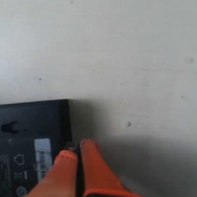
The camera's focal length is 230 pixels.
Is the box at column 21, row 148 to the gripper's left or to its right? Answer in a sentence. To reach the box at column 21, row 148, the hand has to go left.
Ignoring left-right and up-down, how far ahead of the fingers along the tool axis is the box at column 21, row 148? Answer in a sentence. The axial distance from the jaws to the box at column 21, row 148 is 0.6 cm.
